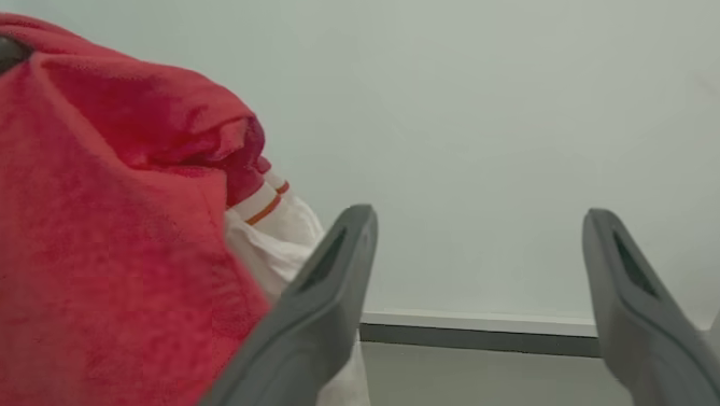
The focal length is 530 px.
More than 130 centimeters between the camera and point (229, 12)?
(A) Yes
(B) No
B
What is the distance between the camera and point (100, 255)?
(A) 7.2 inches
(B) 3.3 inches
A
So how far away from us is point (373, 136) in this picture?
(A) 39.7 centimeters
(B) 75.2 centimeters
B
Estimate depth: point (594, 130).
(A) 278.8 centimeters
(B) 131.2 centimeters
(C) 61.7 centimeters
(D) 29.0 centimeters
C
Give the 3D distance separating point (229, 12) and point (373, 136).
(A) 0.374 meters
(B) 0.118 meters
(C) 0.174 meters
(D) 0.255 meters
D
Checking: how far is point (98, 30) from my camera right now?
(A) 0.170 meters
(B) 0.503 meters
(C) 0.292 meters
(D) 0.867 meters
D
